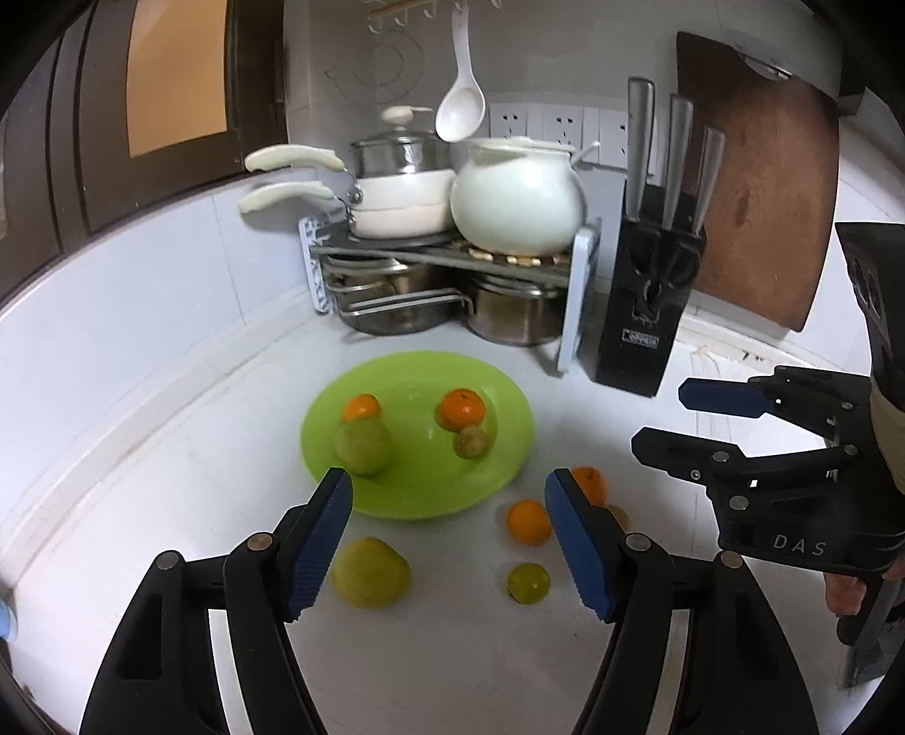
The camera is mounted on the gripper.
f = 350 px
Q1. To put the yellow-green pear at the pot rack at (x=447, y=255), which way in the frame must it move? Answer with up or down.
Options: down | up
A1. up

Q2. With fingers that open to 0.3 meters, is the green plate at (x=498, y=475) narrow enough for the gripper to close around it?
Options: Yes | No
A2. Yes

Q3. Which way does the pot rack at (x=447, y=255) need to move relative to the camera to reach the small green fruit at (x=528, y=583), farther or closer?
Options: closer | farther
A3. closer

